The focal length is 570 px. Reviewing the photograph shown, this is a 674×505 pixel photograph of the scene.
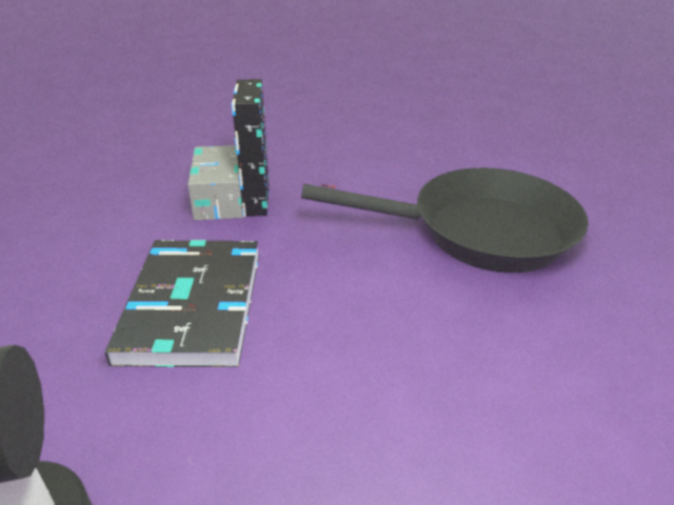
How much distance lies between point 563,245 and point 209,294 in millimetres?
491

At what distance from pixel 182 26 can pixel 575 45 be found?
1138mm

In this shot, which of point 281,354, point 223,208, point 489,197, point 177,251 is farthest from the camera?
point 489,197

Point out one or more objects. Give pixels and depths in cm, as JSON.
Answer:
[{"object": "pan", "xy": [484, 217], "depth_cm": 87.0}, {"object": "book", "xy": [187, 306], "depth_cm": 67.1}, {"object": "box", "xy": [215, 183], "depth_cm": 82.8}]

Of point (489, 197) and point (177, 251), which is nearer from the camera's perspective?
point (177, 251)

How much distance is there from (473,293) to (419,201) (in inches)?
6.63

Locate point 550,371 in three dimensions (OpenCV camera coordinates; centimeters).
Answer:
(23.5, 13.2, 62.7)

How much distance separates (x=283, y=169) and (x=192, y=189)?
208 mm

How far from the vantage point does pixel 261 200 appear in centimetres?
85.5

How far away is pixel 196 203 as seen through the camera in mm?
844

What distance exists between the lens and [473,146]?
107.4 cm

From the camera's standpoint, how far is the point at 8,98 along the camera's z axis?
123.7 centimetres

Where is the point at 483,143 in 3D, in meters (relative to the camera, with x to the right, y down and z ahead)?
(0.281, -0.208, 1.086)

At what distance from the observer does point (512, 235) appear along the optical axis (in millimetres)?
832

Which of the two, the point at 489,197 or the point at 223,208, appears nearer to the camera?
the point at 223,208

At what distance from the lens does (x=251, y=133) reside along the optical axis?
2.591 ft

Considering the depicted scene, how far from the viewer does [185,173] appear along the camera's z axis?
0.979 m

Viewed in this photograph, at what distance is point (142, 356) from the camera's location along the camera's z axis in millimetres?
620
